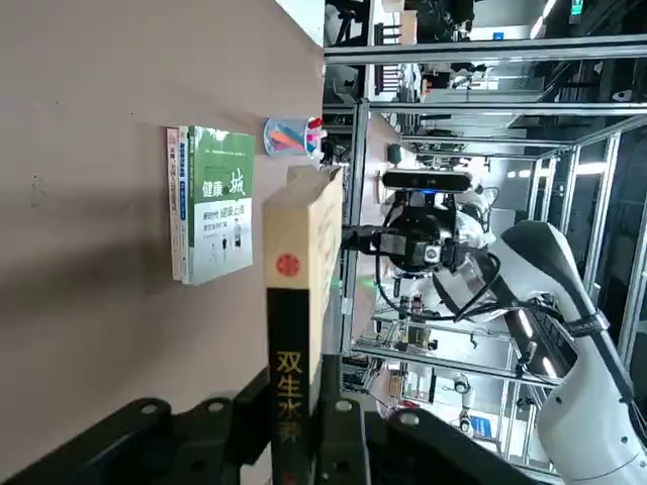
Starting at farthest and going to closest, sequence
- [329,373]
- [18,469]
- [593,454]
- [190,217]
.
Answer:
1. [190,217]
2. [593,454]
3. [18,469]
4. [329,373]

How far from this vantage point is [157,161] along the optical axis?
0.55m

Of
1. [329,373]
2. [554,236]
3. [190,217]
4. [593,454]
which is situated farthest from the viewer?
[190,217]

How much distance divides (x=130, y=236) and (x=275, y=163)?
460 mm

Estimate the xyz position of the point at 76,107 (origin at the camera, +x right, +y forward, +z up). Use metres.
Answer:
(-0.272, 0.424, 0.154)

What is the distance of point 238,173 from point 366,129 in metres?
1.23

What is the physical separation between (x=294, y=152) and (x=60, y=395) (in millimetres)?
605

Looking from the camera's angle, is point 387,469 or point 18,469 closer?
point 387,469

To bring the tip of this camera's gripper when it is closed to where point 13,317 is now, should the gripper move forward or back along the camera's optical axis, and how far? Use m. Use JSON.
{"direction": "forward", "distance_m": 0.229}

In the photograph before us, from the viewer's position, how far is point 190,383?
2.237 feet

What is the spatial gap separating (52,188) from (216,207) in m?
0.25

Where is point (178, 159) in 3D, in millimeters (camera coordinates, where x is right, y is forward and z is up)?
(-212, 564, 129)

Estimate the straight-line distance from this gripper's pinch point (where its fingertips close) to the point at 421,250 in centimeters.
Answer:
32.7

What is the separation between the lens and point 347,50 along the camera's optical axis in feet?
3.56

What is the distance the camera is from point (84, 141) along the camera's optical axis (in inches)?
17.25

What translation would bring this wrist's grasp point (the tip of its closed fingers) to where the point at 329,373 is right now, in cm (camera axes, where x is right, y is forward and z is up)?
(1.0, -2.3, 0.8)

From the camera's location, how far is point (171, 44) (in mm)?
551

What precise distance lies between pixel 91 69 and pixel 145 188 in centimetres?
15.5

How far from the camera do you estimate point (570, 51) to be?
929mm

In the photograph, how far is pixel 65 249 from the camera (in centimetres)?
42.9

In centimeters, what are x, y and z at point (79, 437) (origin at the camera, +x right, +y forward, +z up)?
(-6.0, 9.4, -4.6)

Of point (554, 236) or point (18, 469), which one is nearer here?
point (18, 469)

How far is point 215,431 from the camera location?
96 millimetres

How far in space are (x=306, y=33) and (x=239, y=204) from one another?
59.3 cm

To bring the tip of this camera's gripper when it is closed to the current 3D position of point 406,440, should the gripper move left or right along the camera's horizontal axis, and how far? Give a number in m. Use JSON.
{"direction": "right", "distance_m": 0.029}

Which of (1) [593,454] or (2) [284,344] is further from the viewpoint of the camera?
(1) [593,454]

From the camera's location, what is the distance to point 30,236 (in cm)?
39.1
